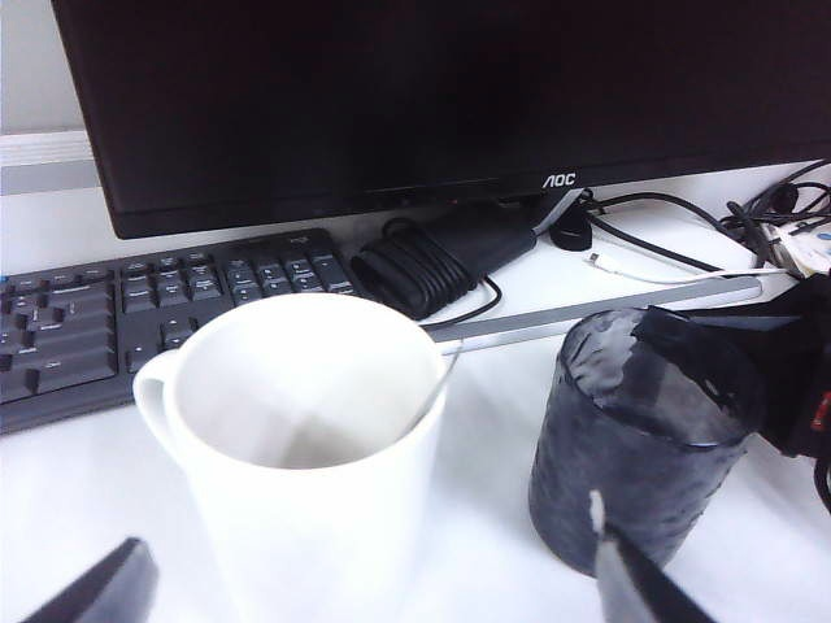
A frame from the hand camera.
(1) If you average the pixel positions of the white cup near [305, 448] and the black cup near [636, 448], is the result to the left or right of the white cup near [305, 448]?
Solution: right
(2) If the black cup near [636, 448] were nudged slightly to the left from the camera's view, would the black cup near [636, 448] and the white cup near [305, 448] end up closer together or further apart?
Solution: closer together
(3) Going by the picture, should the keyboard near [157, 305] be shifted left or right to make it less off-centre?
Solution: right
